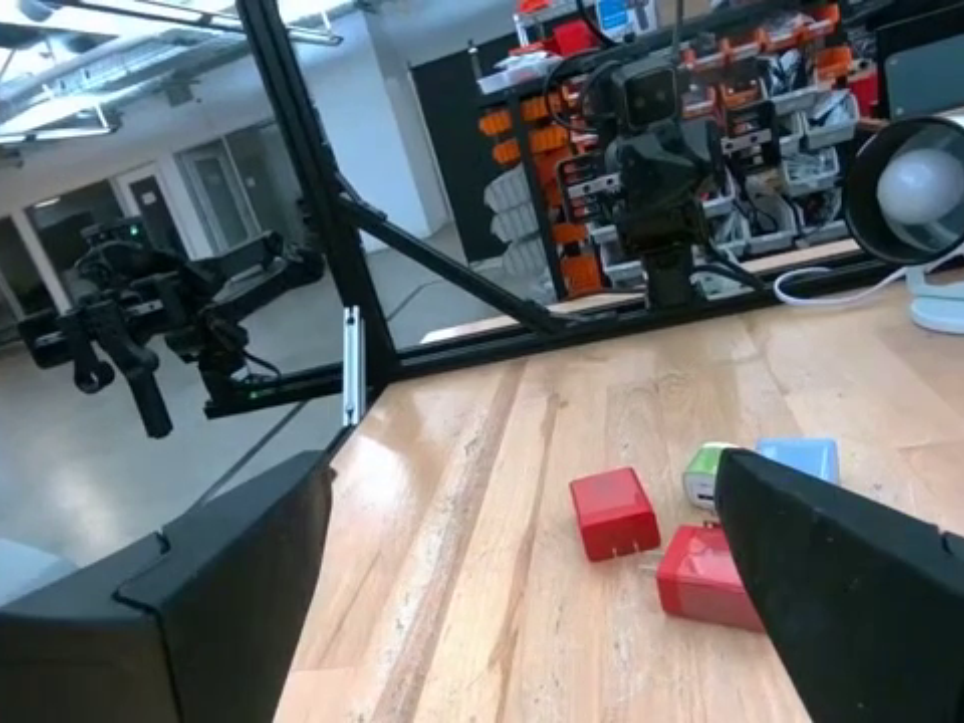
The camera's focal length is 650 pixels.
Query: If the red block at (609, 501) slides left in the image, does the sideways gap between it and the blue block at (810, 454) get smaller?
Result: No.
Query: When shrinking the frame from the right edge only, which survives the crop longest, the red block at (609, 501) or the blue block at (810, 454)?
Result: The red block.
